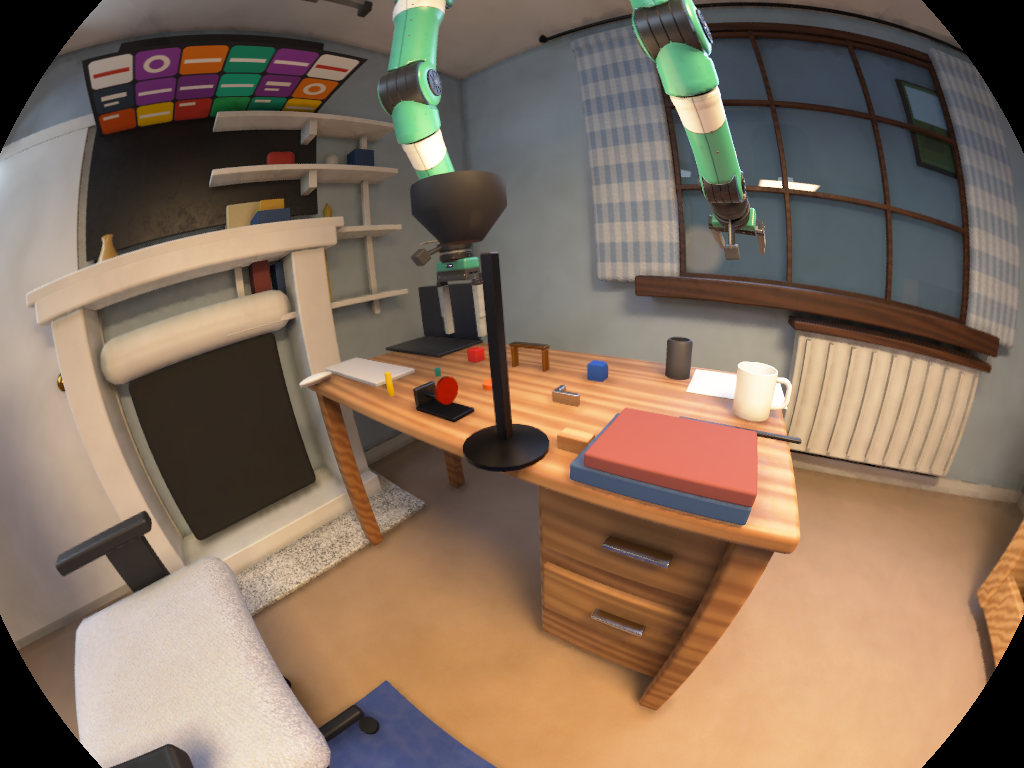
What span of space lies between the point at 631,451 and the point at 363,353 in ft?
5.535

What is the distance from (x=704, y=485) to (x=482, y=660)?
88.2cm

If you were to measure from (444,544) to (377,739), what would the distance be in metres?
0.829

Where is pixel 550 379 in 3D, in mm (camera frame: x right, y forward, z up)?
(95, 832, 11)

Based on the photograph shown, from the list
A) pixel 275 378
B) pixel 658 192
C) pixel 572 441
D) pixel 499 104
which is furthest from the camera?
pixel 499 104

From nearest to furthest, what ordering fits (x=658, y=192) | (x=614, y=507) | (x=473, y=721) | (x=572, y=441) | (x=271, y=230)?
(x=614, y=507)
(x=572, y=441)
(x=473, y=721)
(x=271, y=230)
(x=658, y=192)

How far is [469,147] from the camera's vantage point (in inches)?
79.37

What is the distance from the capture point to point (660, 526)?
45.7cm

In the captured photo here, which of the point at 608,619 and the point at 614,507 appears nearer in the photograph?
the point at 614,507

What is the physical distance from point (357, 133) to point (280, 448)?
164.8cm

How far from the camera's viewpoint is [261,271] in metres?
1.129

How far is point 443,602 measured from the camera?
979 mm

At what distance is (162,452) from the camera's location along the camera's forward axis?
31.69 inches

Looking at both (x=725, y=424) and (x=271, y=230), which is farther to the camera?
(x=271, y=230)

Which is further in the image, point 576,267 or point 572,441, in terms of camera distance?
point 576,267

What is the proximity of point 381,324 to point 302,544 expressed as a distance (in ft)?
4.075

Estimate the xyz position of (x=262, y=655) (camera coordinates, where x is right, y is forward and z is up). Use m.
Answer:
(-0.403, 0.311, -0.439)

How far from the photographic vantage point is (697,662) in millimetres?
414

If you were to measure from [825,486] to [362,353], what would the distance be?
263.5cm

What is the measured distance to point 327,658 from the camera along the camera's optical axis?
0.710m

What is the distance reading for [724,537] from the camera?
1.052 ft

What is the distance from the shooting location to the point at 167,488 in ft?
2.972

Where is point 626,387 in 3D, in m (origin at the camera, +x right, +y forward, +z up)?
(0.262, 0.743, -0.008)
